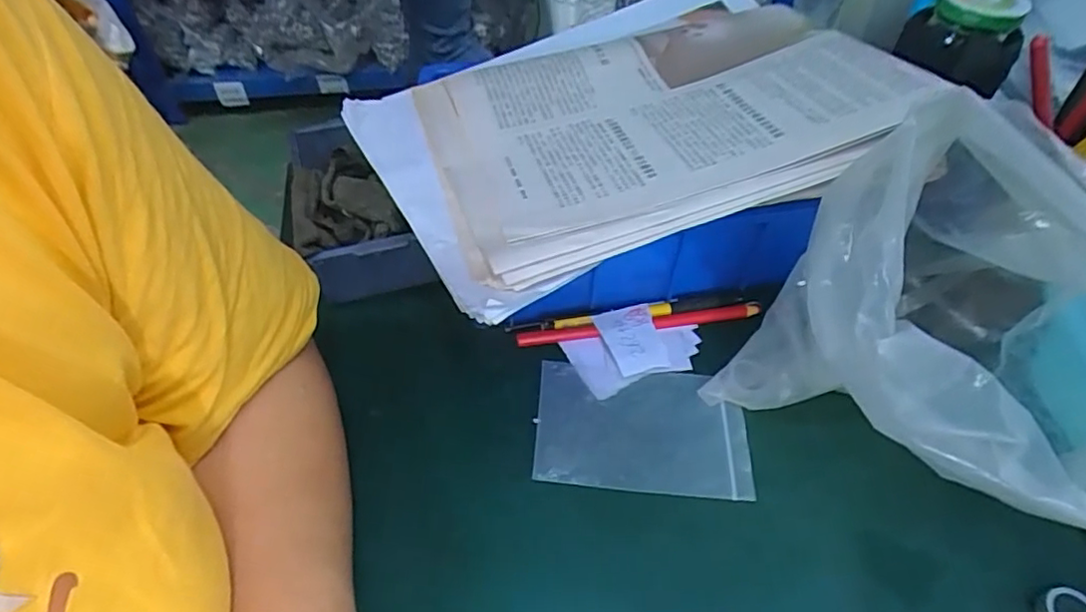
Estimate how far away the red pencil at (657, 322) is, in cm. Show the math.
Edges: (515, 342), (760, 308)
Physical size across the line of sight: about 16.7 cm
Size in the image = sqrt((760 - 515)^2 + (342 - 308)^2) = 247 px
Focal length: about 600 px
Distance from the camera = focal length * physical size / size in the image = 600 * 16.7 / 247 = 40.6 cm
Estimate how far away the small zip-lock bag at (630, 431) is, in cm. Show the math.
Edges: (535, 421), (748, 440)
Physical size across the line of sight: about 12.7 cm
Size in the image = sqrt((748 - 535)^2 + (440 - 421)^2) = 214 px
Distance from the camera = focal length * physical size / size in the image = 600 * 12.7 / 214 = 35.6 cm
